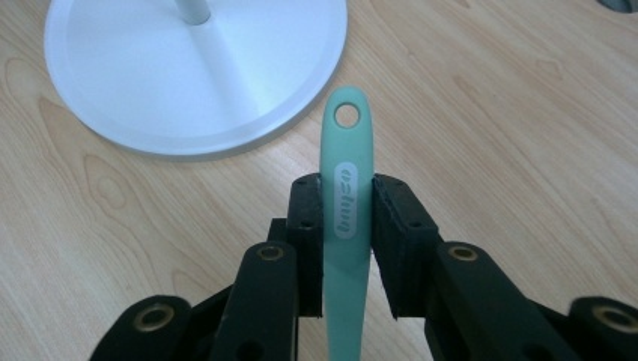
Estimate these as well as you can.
(1) Say which is more distant from the camera: point column 264, row 187 or the mint-green utensil at column 346, row 218. Return JSON.
Solution: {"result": "point column 264, row 187"}
(2) Of point column 274, row 45 and point column 176, row 292, which sits deeper in the scene? Return JSON.
Solution: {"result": "point column 274, row 45"}
(3) Say the depth of point column 35, row 288. Use cm. Return JSON.
Solution: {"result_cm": 18.5}
(4) What's the difference between how far point column 518, row 80 is and how far point column 72, row 251 is from the camera (cm)? Return JSON.
Solution: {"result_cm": 3.5}
(5) How much distance separates the camera from point column 580, row 18 (cm)? Return JSON.
Solution: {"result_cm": 24.0}
(6) How far would I have to move to get from point column 35, row 288 to the mint-green utensil at column 346, row 218 in a straight line (cm)? Return JSON.
Solution: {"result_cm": 19.6}
